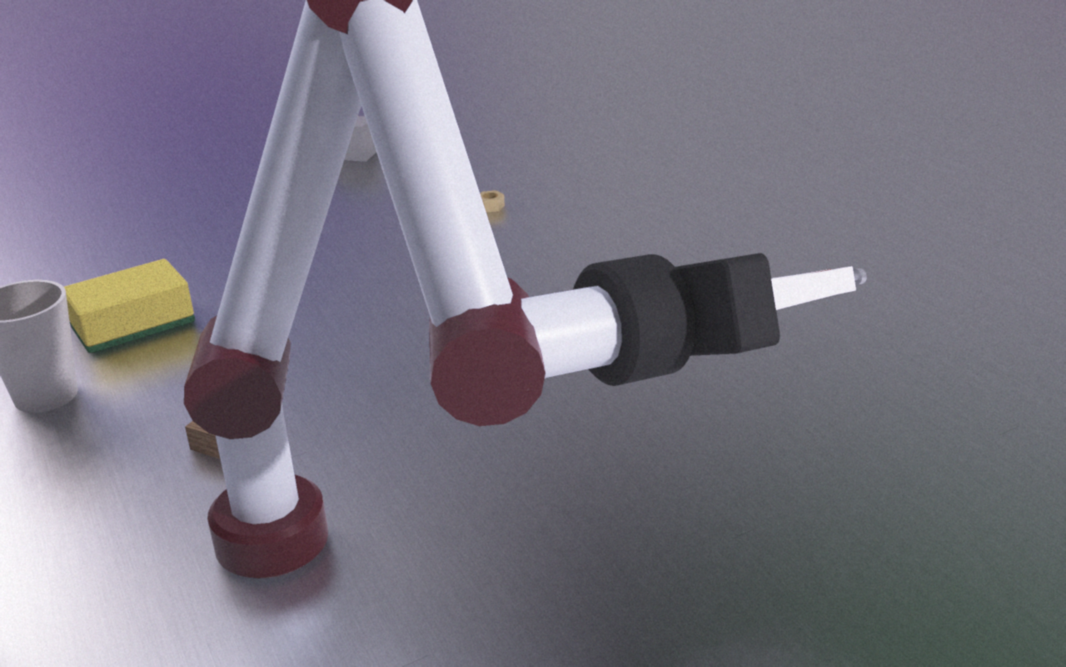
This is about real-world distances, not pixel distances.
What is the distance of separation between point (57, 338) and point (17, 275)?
0.928 ft

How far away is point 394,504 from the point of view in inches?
31.69

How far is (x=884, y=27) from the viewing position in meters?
1.778

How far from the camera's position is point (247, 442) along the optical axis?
70.6cm

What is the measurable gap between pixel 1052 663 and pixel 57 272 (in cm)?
94.0

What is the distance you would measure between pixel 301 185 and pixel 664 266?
200 millimetres

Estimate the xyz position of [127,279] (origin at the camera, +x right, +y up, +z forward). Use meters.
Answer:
(-0.361, 0.048, 1.036)

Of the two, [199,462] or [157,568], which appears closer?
[157,568]

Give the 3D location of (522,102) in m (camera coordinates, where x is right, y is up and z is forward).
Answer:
(-0.014, 0.305, 1.539)

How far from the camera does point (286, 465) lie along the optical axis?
2.398ft

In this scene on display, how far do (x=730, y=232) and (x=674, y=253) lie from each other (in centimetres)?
7.4

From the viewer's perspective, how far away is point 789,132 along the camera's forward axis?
4.607 feet

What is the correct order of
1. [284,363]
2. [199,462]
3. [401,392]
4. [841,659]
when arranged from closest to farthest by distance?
1. [841,659]
2. [284,363]
3. [199,462]
4. [401,392]

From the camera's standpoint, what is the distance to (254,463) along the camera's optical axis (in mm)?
714

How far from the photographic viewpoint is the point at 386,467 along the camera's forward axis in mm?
843

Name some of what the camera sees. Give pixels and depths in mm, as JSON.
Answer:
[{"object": "cup", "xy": [36, 345], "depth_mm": 892}]

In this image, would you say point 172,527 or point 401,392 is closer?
point 172,527

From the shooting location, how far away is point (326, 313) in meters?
1.051
